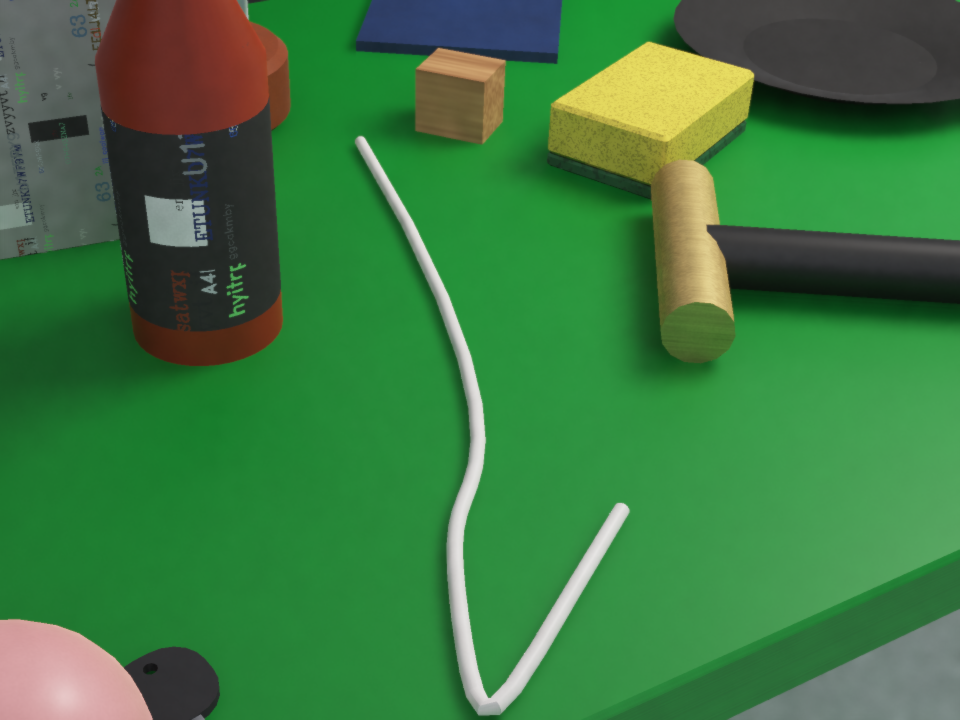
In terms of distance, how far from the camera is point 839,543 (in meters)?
0.414

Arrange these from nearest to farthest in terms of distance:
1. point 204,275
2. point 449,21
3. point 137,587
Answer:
point 137,587, point 204,275, point 449,21

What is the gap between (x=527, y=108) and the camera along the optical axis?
0.661 m

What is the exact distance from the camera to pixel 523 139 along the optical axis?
63.3 centimetres

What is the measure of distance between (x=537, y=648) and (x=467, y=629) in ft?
0.067

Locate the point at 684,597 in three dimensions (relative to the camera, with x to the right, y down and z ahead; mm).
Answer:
(60, 70, 393)

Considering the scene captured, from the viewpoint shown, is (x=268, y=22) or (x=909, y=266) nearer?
(x=909, y=266)

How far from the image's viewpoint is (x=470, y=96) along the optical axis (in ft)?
2.020

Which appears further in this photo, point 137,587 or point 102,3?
point 102,3

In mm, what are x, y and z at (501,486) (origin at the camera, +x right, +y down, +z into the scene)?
(7, 41, 431)

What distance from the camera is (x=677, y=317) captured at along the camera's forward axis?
47.9 cm

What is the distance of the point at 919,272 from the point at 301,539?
261 mm

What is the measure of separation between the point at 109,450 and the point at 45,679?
0.166 m

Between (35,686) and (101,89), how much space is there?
0.220 m

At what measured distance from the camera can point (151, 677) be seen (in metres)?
0.358

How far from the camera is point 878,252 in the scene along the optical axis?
51.3 cm

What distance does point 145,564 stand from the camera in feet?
1.302

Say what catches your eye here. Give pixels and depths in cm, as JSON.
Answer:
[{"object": "sponge", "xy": [648, 116], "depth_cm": 58.6}, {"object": "block", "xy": [459, 95], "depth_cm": 61.7}]
